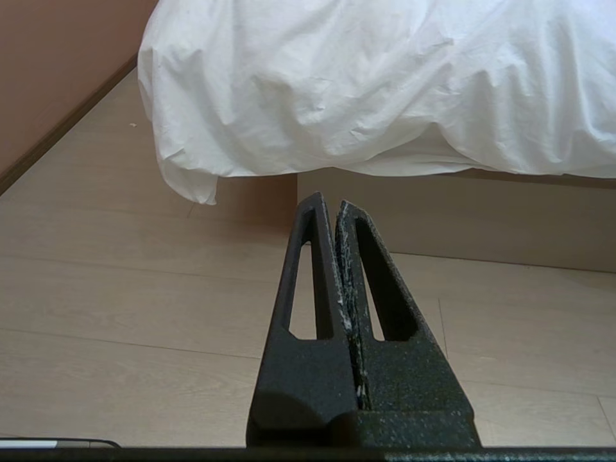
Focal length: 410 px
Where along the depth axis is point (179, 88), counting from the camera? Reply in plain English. Roughly 632 mm from the viewpoint.
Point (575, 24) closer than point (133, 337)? yes
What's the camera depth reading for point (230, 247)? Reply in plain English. It's roughly 1046 mm from the lens.
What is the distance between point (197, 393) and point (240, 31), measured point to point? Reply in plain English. It comes to 627 mm.
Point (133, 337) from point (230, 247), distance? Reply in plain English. Around 310 mm, point to point.
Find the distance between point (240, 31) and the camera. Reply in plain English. Maybe 630 mm.
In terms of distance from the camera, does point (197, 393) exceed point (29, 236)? no
